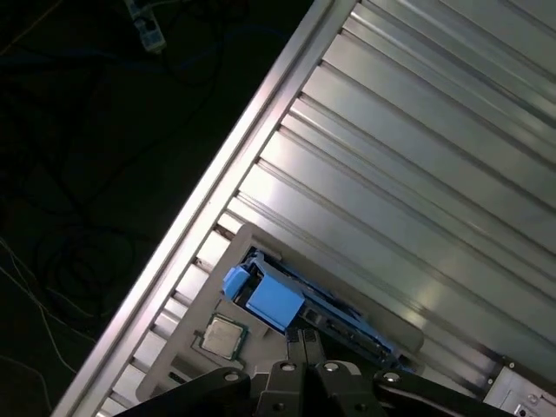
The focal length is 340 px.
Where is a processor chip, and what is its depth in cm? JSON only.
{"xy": [224, 334], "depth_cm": 32.6}
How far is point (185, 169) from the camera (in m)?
1.155
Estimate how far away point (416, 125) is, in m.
0.353
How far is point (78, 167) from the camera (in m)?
1.144
